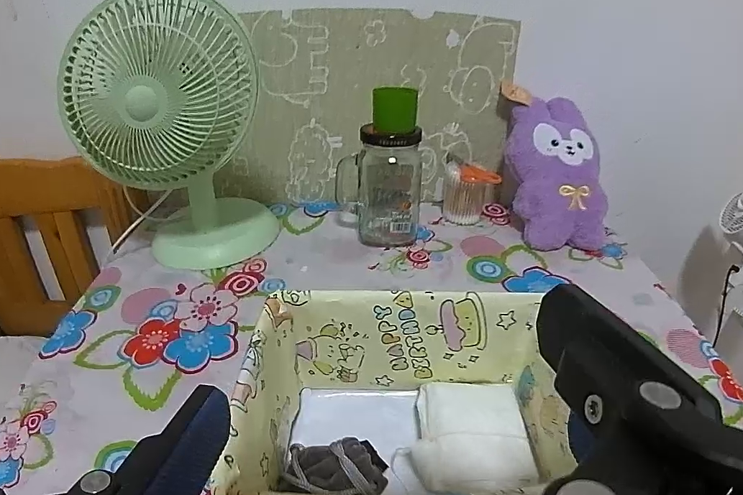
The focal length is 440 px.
Is the cotton-swab jar thinner than 0.03 m across?

no

Versus the purple plush rabbit, is the pale yellow cartoon fabric box at 321,320 closer or farther in camera depth?

closer

How do I get the pale yellow cartoon fabric box at 321,320 to the location of the flat white cloth at 353,409? Answer in camera directions: left/right, up/down, forward/back. [m]

right by 0.019, down by 0.068, forward by 0.019

